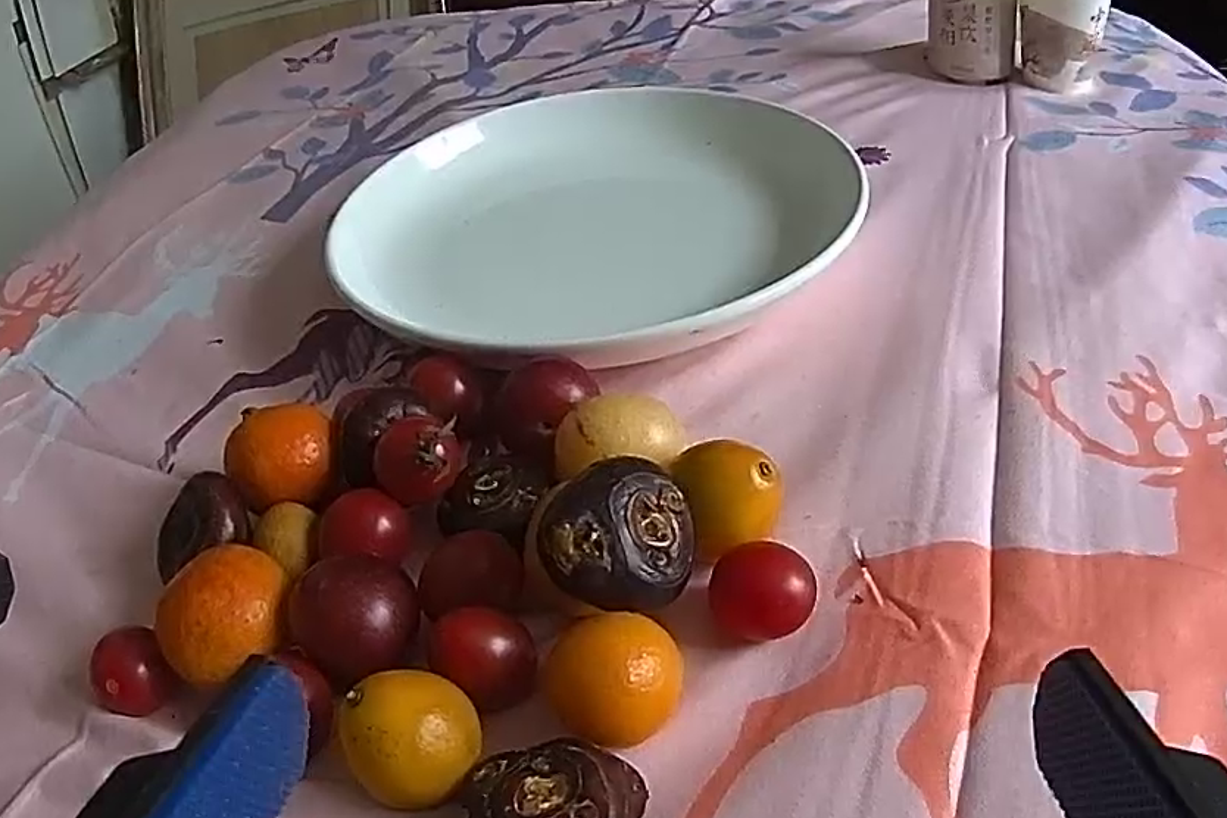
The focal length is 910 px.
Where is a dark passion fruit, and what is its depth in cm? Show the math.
Position in the image: (612, 536)
Edge pixels: (542, 507), (695, 558)
Size in the image = sqrt((695 - 542)^2 + (558 - 507)^2) = 161 px
Physical size ≈ 4.4 cm
Depth = focal length * physical size / size in the image = 910 * 4.4 / 161 = 24.9 cm
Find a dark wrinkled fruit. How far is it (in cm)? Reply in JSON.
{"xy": [548, 815], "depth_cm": 19.5}
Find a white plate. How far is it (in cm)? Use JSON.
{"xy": [612, 224], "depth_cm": 45.2}
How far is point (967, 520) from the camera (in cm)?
28.2
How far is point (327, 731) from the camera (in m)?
0.23
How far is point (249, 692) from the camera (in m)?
0.10
